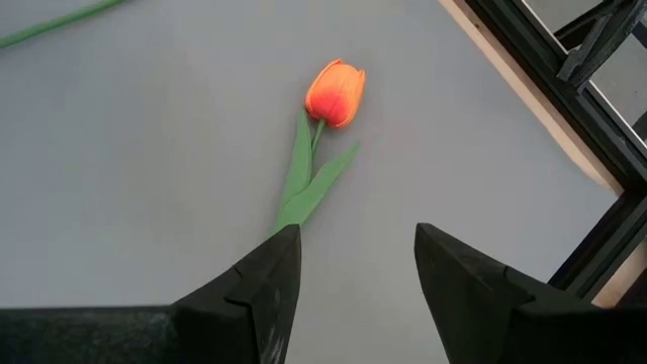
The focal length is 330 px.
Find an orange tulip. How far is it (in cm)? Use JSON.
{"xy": [334, 96], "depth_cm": 21.2}
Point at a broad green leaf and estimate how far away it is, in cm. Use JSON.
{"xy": [301, 205], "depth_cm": 21.5}
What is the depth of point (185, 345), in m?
0.036
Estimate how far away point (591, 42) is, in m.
0.241
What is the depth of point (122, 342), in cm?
3.5
